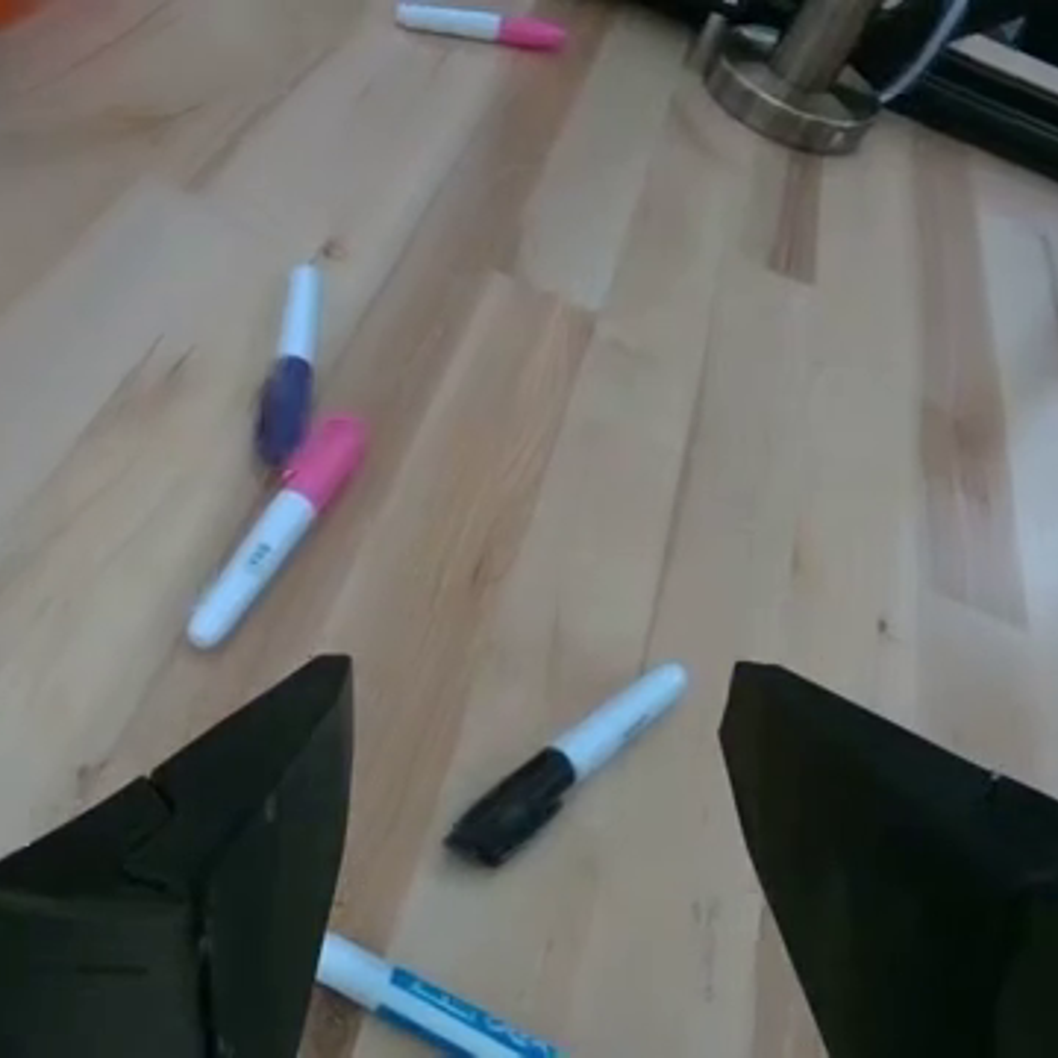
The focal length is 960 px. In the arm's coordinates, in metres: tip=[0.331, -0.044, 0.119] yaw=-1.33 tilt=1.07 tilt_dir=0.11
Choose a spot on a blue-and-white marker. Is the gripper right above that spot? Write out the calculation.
Blue-and-white marker: pixel (409, 1000)
Spot straight below the gripper: (378, 991)
Error right in the image ≈ 0.007 m
Error up in the image ≈ -0.002 m
Image right, in the arm's axes = (cos(yaw), sin(yaw)) = (cos(-1.33), sin(-1.33)) = (0.238, -0.971)
Image up, in the arm's axes = (-sin(yaw), cos(yaw)) = (0.971, 0.238)
Move = error right × image right + error up × image up = 0.007 × (0.238, -0.971) + (-0.002) × (0.971, 0.238) = (0.000, -0.007) m
Target = tip + move = (0.331, -0.044) + (0.000, -0.007) = (0.331, -0.051) m
Distance to move = √(0.000² + (-0.007)²) = 0.007 m
Lined up (within 0.02 m)? 0.007 < 0.02, so yes
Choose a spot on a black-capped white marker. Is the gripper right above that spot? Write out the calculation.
Black-capped white marker: pixel (515, 809)
Spot straight below the gripper: (378, 991)
Error right in the image ≈ 0.031 m
Error up in the image ≈ 0.042 m
Image right, in the arm's axes = (cos(yaw), sin(yaw)) = (cos(-1.33), sin(-1.33)) = (0.238, -0.971)
Image up, in the arm's axes = (-sin(yaw), cos(yaw)) = (0.971, 0.238)
Move = error right × image right + error up × image up = 0.031 × (0.238, -0.971) + 0.042 × (0.971, 0.238) = (0.048, -0.020) m
Target = tip + move = (0.331, -0.044) + (0.048, -0.020) = (0.379, -0.064) m
Distance to move = √(0.048² + (-0.020)²) = 0.052 m
Lined up (within 0.02 m)? 0.052 ≥ 0.02, so no
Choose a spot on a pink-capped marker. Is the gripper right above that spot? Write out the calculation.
Pink-capped marker: pixel (324, 459)
Spot straight below the gripper: (378, 991)
Error right in the image ≈ -0.026 m
Error up in the image ≈ 0.139 m
Image right, in the arm's axes = (cos(yaw), sin(yaw)) = (cos(-1.33), sin(-1.33)) = (0.238, -0.971)
Image up, in the arm's axes = (-sin(yaw), cos(yaw)) = (0.971, 0.238)
Move = error right × image right + error up × image up = -0.026 × (0.238, -0.971) + 0.139 × (0.971, 0.238) = (0.129, 0.058) m
Target = tip + move = (0.331, -0.044) + (0.129, 0.058) = (0.460, 0.014) m
Distance to move = √(0.129² + 0.058²) = 0.141 m
Lined up (within 0.02 m)? 0.141 ≥ 0.02, so no
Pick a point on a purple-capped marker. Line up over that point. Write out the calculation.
Purple-capped marker: pixel (286, 398)
Spot straight below the gripper: (378, 991)
Error right in the image ≈ -0.039 m
Error up in the image ≈ 0.162 m
Image right, in the arm's axes = (cos(yaw), sin(yaw)) = (cos(-1.33), sin(-1.33)) = (0.238, -0.971)
Image up, in the arm's axes = (-sin(yaw), cos(yaw)) = (0.971, 0.238)
Move = error right × image right + error up × image up = -0.039 × (0.238, -0.971) + 0.162 × (0.971, 0.238) = (0.148, 0.076) m
Target = tip + move = (0.331, -0.044) + (0.148, 0.076) = (0.479, 0.032) m
Distance to move = √(0.148² + 0.076²) = 0.166 m
Lined up before the move (within 0.02 m)? 0.166 ≥ 0.02, so no
